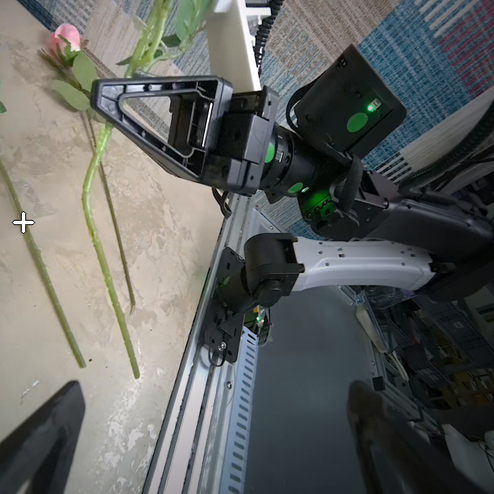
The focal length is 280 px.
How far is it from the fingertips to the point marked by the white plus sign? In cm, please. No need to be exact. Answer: about 32 cm
